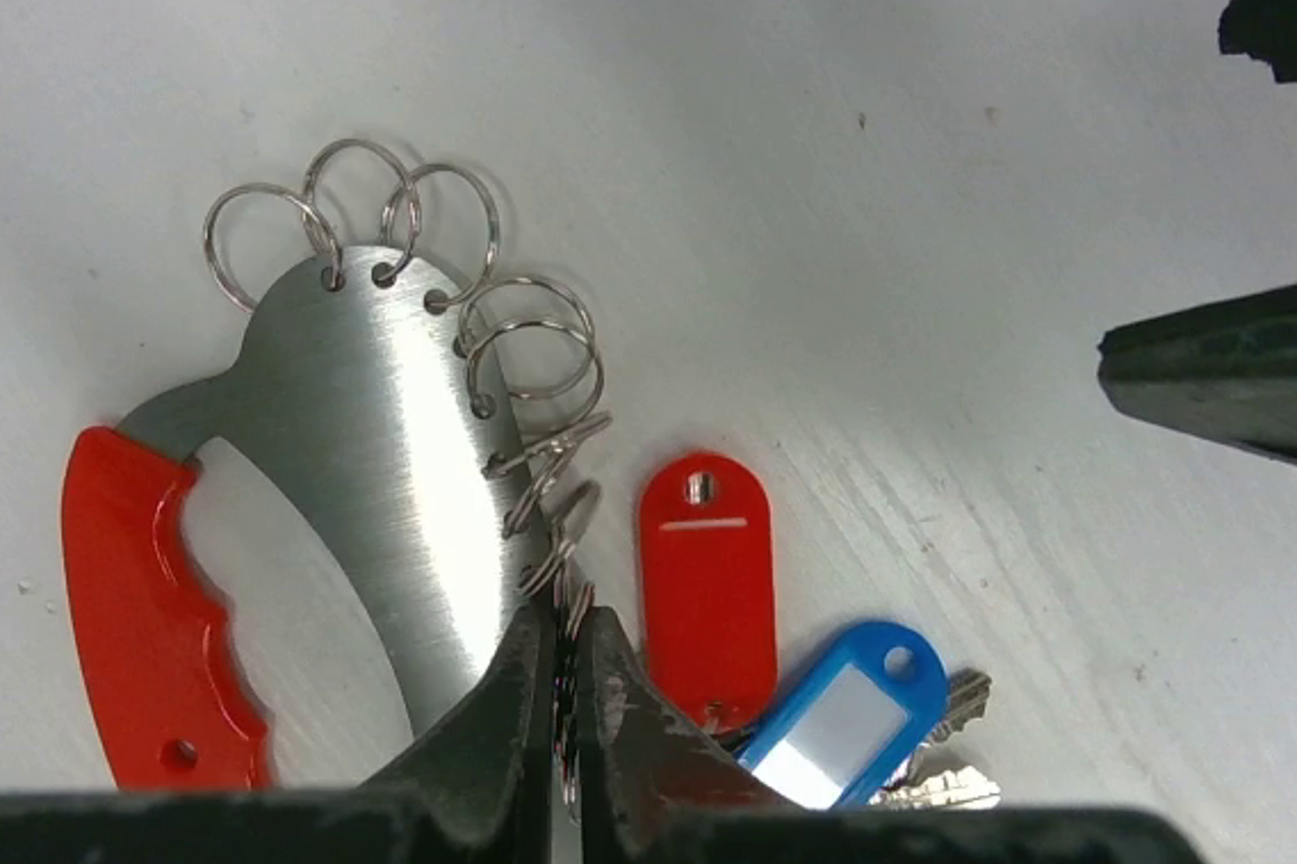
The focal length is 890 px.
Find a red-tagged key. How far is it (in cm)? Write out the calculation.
Location: (700, 511)
Opposite edges: (643, 594), (771, 588)
Apparent size = √((771 − 643)² + (594 − 588)²) = 128 px
Actual size ≈ 2.2 cm
Depth = focal length × actual size / apparent size = 890 × 2.2 / 128 = 15.3 cm
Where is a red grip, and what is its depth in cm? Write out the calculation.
Location: (181, 728)
Opposite edges: (76, 635), (210, 598)
Apparent size = √((210 − 76)² + (635 − 598)²) = 139 px
Actual size ≈ 2.5 cm
Depth = focal length × actual size / apparent size = 890 × 2.5 / 139 = 16.0 cm
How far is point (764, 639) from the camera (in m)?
0.153
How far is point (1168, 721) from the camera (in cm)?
15.7
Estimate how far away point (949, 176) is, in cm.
14.4
